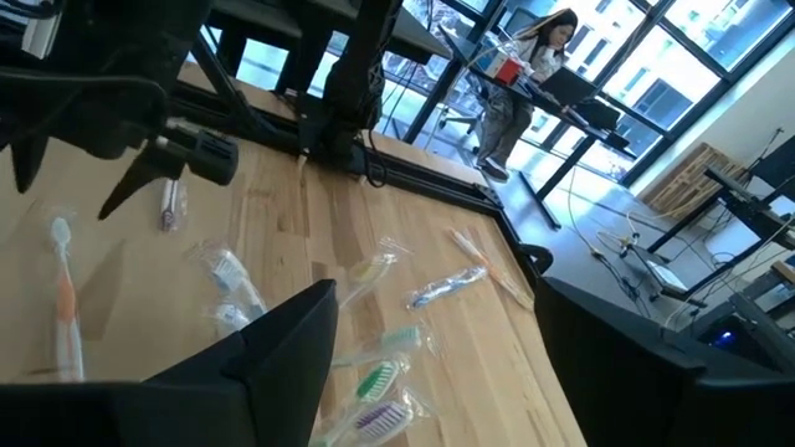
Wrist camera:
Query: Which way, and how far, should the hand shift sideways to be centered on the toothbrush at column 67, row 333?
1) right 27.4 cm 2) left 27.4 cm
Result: 2
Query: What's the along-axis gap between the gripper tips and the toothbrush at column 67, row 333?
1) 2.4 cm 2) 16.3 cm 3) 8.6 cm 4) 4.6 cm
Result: 2
